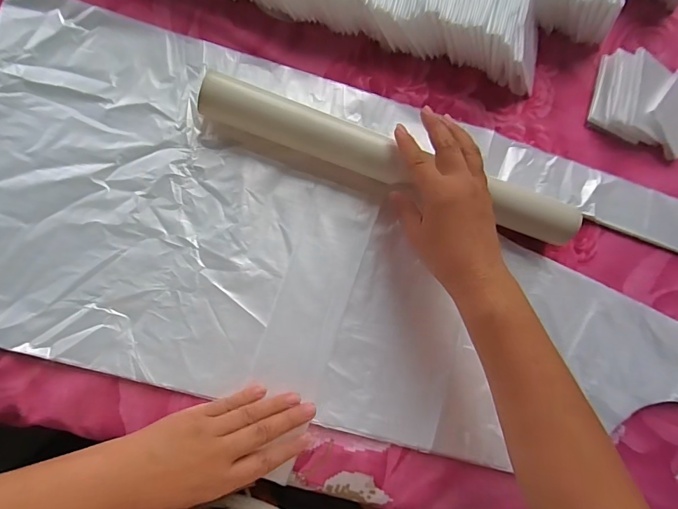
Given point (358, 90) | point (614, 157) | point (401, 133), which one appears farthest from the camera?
point (614, 157)

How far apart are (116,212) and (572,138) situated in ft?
1.508

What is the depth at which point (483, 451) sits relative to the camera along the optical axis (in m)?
0.368

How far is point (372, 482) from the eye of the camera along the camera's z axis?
1.143ft

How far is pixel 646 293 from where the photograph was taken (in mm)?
425

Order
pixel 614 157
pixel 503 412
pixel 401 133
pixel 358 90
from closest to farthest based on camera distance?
1. pixel 503 412
2. pixel 401 133
3. pixel 358 90
4. pixel 614 157

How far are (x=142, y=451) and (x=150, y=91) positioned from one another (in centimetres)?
30.3

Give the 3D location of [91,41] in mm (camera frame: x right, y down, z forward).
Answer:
(-225, -194, 340)

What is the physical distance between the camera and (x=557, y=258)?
0.410m

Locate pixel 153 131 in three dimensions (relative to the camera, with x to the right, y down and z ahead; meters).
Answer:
(-0.169, -0.112, 0.344)

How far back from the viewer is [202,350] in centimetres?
32.9

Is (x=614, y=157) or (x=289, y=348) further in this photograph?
(x=614, y=157)

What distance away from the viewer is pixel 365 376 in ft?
1.169

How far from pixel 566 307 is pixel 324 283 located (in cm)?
23.6

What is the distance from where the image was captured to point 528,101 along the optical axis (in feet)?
1.411

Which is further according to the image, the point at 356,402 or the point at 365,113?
the point at 365,113

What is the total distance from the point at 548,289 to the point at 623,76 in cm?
23.9

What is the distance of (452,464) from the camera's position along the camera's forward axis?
366 mm

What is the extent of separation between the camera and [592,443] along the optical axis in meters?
0.269

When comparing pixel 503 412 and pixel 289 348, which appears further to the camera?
pixel 289 348

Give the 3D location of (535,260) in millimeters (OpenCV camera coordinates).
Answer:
(189, 6, 400)

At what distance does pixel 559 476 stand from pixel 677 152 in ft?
1.210

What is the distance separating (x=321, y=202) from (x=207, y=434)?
21.6cm
